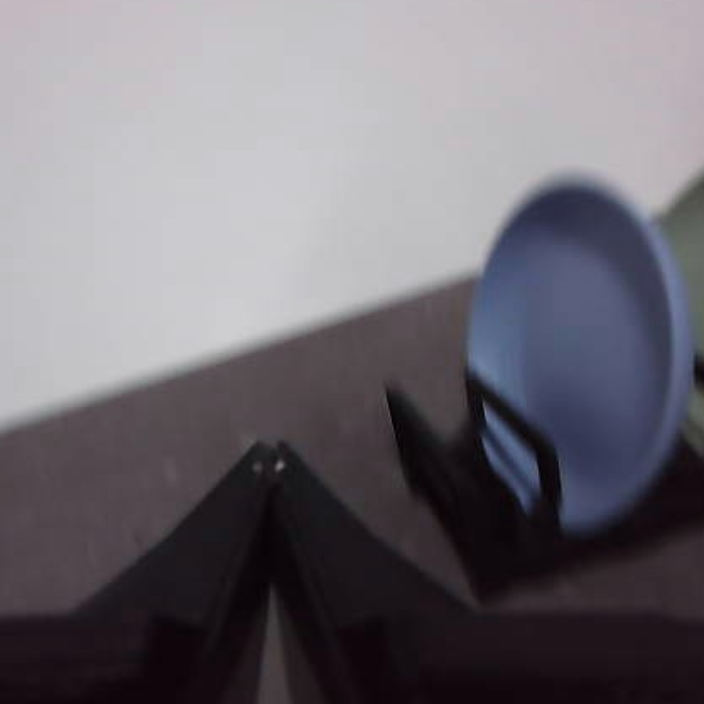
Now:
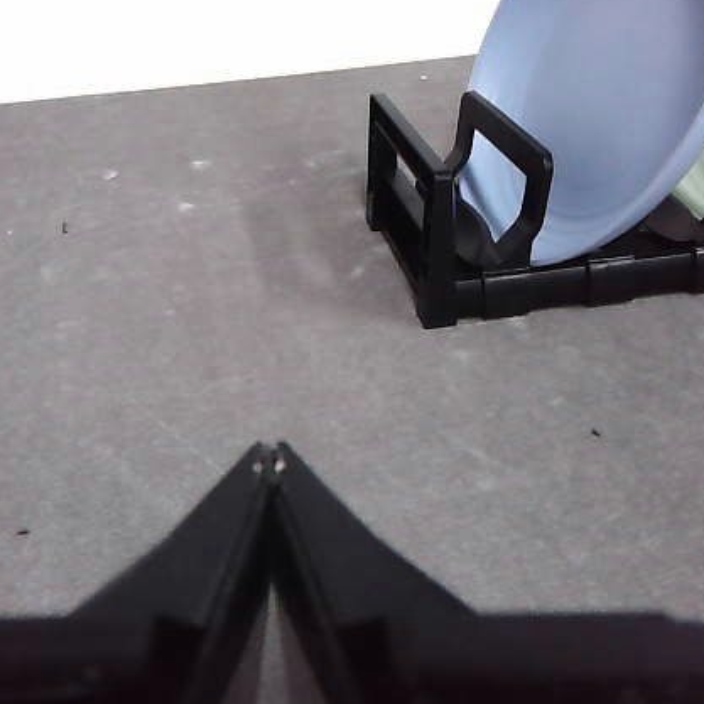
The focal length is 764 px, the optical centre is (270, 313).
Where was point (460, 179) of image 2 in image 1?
[482, 440]
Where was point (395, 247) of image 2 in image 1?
[437, 517]
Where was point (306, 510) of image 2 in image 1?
on the gripper
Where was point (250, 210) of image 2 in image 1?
hidden
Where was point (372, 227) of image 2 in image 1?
[413, 494]
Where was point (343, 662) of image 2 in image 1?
on the gripper
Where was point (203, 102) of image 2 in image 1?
[239, 371]
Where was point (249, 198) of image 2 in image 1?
hidden
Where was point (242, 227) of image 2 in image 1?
hidden
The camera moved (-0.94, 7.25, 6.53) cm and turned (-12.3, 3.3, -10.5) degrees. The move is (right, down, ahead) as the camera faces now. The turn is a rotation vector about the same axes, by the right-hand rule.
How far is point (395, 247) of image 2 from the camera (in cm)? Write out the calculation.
Same point in image 1: (437, 517)
Lens distortion: small
Corrected for the turn = (437, 517) rotated by (12.3, -3.3, 10.5) degrees = (363, 370)
Disparity in y = 370 - 247 = 123 px
Pixels from centre = 370 - 313 = 57 px
Depth = (focal length * move down - pixels from centre * move ahead) / disparity = (764 * 7.25 - 57 * 6.53) / 123 = (5539 - 372.21) / 123 = 5166.79 / 123 = 42.0 cm
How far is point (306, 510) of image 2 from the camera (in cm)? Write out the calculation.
Same point in image 1: it moves with the camera, so can't triangulate
Estimated depth ~ 10.2 cm
